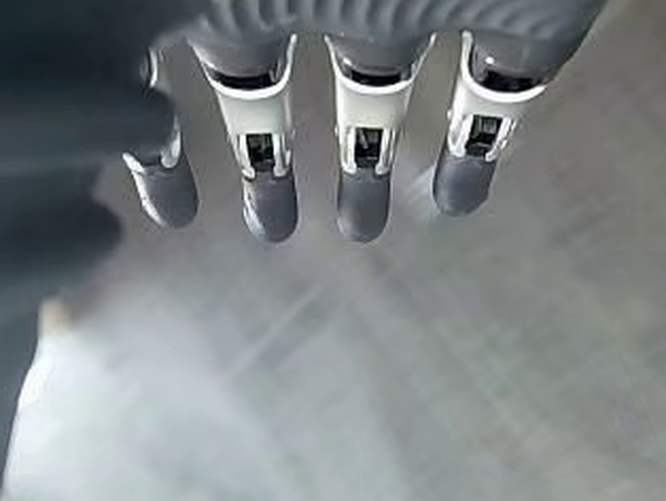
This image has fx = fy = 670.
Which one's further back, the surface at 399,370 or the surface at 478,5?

surface at 399,370

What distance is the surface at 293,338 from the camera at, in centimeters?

109.6

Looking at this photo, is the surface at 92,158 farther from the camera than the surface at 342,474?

No.

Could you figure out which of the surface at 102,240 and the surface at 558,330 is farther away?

surface at 558,330

